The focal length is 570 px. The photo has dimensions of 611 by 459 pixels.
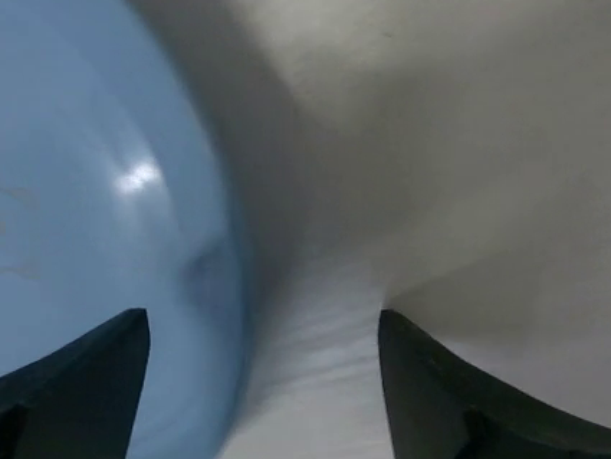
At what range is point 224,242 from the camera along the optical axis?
5.97 inches

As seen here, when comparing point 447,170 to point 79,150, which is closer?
point 447,170

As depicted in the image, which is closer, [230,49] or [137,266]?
[230,49]

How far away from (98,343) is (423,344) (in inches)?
2.61

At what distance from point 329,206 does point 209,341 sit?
57mm

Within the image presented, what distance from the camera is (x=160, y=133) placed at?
0.146 meters

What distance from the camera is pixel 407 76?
0.127m

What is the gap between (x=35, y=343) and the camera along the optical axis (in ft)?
0.606

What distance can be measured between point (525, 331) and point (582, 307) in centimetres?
1.4

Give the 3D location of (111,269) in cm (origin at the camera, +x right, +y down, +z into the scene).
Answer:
(-5.8, 1.2, 16.6)

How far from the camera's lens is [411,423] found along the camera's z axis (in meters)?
0.111

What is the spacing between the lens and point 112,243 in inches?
6.39

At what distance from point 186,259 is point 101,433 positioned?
0.192ft

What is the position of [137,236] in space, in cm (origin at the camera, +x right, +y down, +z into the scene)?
(-4.8, 0.2, 15.9)

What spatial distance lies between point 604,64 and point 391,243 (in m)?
0.059

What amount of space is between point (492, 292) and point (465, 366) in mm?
41

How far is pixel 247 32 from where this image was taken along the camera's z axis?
132 mm

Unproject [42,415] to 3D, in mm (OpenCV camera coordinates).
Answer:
(-40, 28, 84)

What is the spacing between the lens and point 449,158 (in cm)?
13.1

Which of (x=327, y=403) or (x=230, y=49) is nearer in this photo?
(x=230, y=49)

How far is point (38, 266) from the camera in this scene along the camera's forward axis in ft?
0.566
